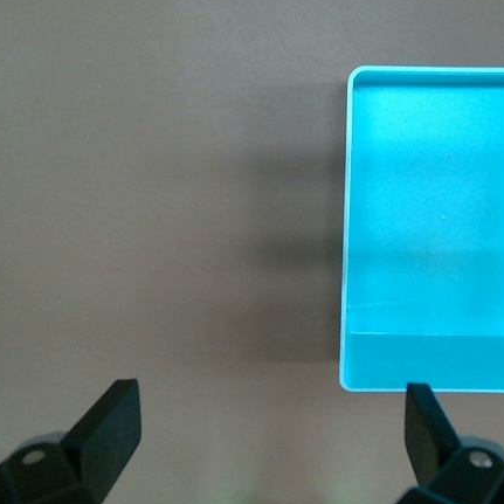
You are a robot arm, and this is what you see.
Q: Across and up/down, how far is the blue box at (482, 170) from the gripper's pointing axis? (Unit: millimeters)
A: right: 208 millimeters and up: 86 millimeters
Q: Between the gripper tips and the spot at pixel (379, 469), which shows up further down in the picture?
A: the spot at pixel (379, 469)
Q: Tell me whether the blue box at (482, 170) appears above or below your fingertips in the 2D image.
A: above
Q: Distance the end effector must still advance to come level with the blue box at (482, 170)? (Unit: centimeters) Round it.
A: 35 centimeters
